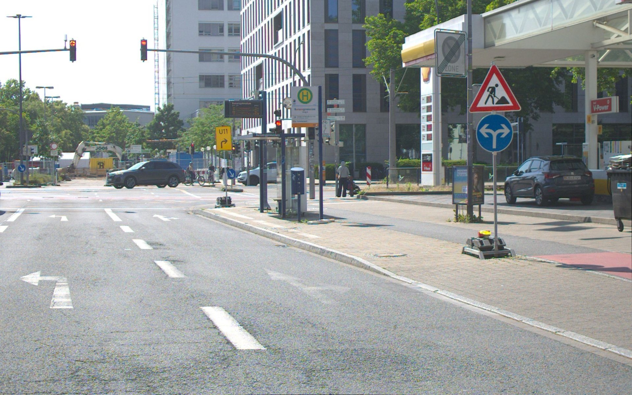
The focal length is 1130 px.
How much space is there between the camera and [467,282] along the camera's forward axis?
1515 cm

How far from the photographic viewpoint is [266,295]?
13768mm

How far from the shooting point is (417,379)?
8506 mm

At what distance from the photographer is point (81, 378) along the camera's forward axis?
821 cm

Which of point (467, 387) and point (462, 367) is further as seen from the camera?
point (462, 367)

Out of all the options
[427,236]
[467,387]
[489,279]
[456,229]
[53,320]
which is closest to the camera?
[467,387]

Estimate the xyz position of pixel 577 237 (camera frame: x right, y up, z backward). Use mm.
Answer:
(4965, -832, -21270)

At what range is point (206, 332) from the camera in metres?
10.6

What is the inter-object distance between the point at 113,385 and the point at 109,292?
19.9ft

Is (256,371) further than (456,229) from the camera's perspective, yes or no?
No

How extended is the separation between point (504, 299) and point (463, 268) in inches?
132

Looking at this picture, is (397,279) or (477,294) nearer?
(477,294)

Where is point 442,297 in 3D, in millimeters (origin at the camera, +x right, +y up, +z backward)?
(1578, -1270, -13820)

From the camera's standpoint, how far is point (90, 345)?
9.85 metres

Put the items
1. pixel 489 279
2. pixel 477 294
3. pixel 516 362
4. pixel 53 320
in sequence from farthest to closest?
1. pixel 489 279
2. pixel 477 294
3. pixel 53 320
4. pixel 516 362

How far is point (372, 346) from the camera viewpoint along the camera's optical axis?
32.6ft

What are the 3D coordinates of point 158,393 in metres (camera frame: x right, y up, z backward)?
(-1.07, -1.38, -7.80)

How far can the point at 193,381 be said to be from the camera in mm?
8189

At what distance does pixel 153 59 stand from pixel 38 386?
126ft

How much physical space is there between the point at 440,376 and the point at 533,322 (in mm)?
3135

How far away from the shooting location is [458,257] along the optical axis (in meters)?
18.1

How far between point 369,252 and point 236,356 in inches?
413

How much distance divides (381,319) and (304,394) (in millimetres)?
4066
